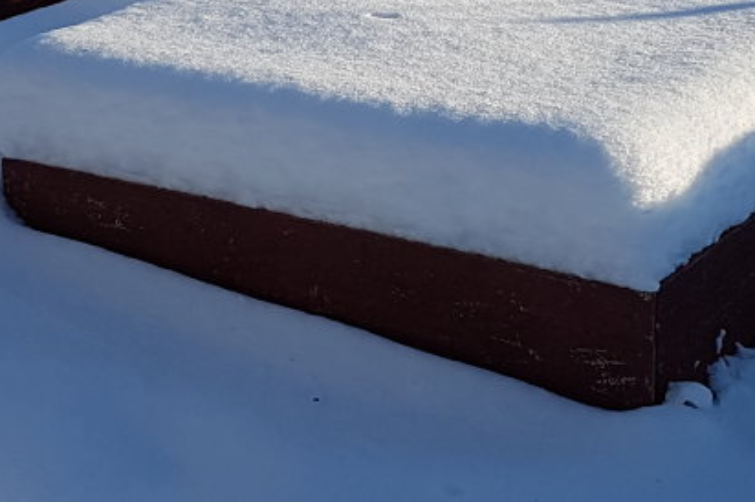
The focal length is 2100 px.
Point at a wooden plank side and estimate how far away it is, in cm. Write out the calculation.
Pixel: (365, 281)
Edges: (2, 176), (651, 358)
Span in pixels = √((651 − 2)² + (358 − 176)²) = 674 px
Real span ≈ 106.0 cm
Distance from the camera = focal length × real span ÷ span in pixels = 2100 × 106.0 ÷ 674 = 330.3 cm
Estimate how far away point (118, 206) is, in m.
3.540
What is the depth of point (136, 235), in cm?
353.6
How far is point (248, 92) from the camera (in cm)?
337.9
